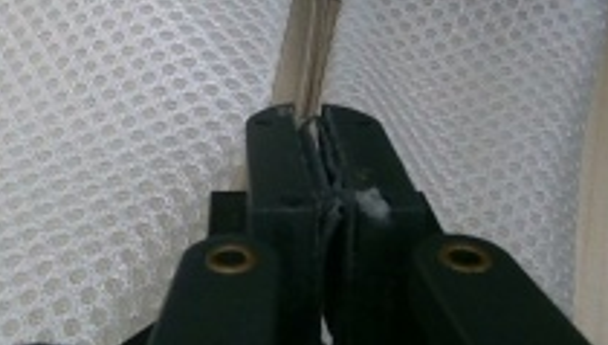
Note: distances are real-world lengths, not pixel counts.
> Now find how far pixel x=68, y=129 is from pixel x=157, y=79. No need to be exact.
About 2 centimetres
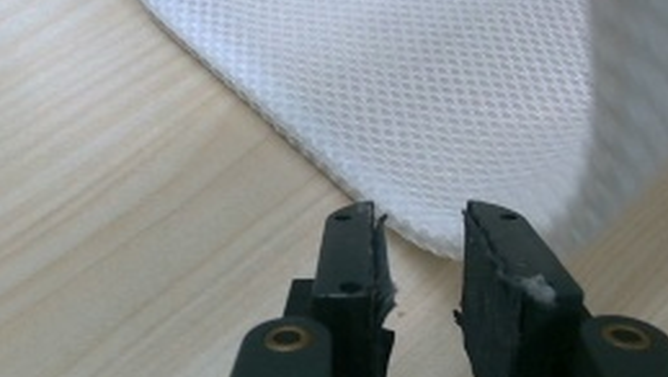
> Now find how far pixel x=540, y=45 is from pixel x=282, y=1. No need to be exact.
About 9 centimetres
